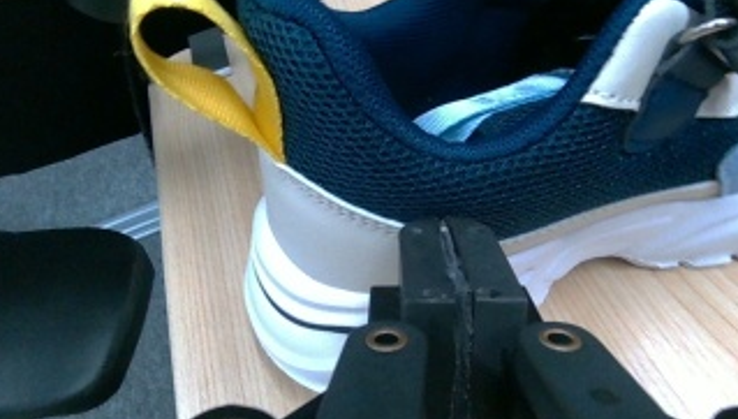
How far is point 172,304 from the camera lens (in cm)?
18.8

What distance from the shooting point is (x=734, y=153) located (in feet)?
0.426

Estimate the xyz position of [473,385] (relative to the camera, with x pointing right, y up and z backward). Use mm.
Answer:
(16, -27, -75)

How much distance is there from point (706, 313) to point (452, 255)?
0.103m

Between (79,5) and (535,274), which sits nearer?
(535,274)

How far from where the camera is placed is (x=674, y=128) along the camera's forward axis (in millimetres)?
120

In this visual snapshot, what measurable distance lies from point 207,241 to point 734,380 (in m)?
0.183

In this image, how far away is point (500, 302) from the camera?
0.238ft

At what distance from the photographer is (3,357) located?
212 mm

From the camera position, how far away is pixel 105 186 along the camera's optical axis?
130.7 cm

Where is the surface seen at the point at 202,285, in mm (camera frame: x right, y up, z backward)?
(-62, -29, -191)

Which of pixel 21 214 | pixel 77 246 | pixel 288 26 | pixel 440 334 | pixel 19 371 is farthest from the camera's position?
pixel 21 214

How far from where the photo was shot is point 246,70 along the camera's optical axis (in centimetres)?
27.7

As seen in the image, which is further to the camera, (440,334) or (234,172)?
(234,172)

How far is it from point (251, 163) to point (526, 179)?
5.62 inches

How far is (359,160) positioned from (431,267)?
4.0 centimetres

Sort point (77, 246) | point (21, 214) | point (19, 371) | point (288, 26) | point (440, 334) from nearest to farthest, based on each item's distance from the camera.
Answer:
point (440, 334) < point (288, 26) < point (19, 371) < point (77, 246) < point (21, 214)

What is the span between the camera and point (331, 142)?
113 millimetres

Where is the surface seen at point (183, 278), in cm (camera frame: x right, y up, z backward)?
(-7.0, -2.7, -19.5)

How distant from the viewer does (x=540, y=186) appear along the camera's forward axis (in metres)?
0.120

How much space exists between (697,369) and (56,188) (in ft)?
4.975

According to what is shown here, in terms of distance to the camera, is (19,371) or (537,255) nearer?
(537,255)
